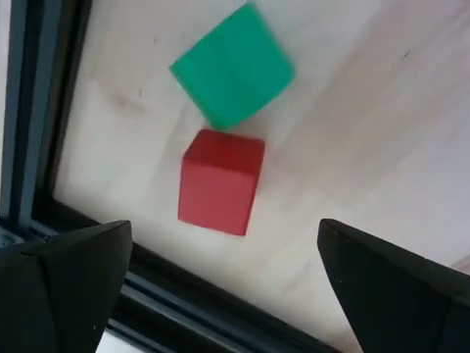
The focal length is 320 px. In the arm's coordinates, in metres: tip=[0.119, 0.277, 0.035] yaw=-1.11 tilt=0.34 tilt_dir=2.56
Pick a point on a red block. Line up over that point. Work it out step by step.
Red block: pixel (222, 163)
Where the gripper would land: (235, 206)
Gap right in the image ~ -0.006 m
Gap up in the image ~ 0.017 m
Image right, in the arm's axes = (cos(yaw), sin(yaw)) = (cos(-1.11), sin(-1.11)) = (0.445, -0.896)
Image up, in the arm's axes = (-sin(yaw), cos(yaw)) = (0.896, 0.445)
Move = gap right * image right + gap up * image up = -0.006 * (0.445, -0.896) + 0.017 * (0.896, 0.445) = (0.013, 0.013) m
Goal = tip + move = (0.119, 0.277) + (0.013, 0.013) = (0.132, 0.290) m
Length of the move = sqrt(0.013**2 + 0.013**2) = 0.018 m
Lined up before the move (within 0.02 m)? 0.018 < 0.02, so yes
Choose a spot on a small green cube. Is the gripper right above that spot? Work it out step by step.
Small green cube: pixel (233, 72)
Where the gripper would land: (235, 206)
Gap right in the image ~ -0.006 m
Gap up in the image ~ 0.049 m
Image right, in the arm's axes = (cos(yaw), sin(yaw)) = (cos(-1.11), sin(-1.11)) = (0.445, -0.896)
Image up, in the arm's axes = (-sin(yaw), cos(yaw)) = (0.896, 0.445)
Move = gap right * image right + gap up * image up = -0.006 * (0.445, -0.896) + 0.049 * (0.896, 0.445) = (0.041, 0.027) m
Goal = tip + move = (0.119, 0.277) + (0.041, 0.027) = (0.160, 0.304) m
Length of the move = sqrt(0.041**2 + 0.027**2) = 0.049 m
Lined up (within 0.02 m)? 0.049 >= 0.02, so no
